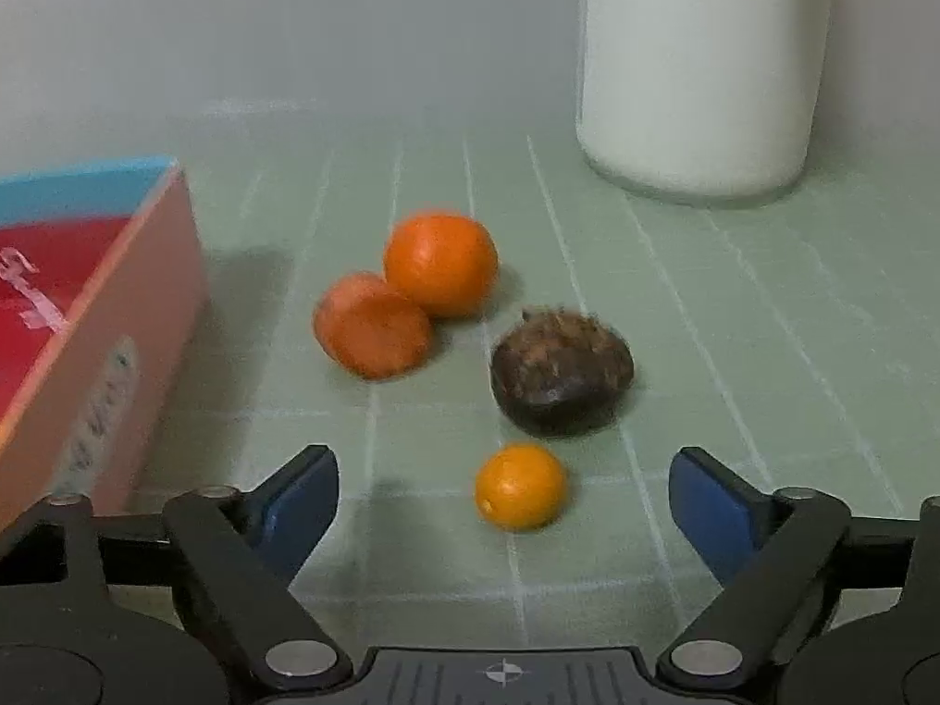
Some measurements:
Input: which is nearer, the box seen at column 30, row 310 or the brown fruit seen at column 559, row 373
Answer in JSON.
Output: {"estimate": "brown fruit"}
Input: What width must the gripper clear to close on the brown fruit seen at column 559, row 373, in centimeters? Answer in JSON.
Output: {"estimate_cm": 3.8}
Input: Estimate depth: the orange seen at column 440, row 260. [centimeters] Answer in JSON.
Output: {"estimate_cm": 22.7}
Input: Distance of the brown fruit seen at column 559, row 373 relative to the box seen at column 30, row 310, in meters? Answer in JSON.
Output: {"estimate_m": 0.219}
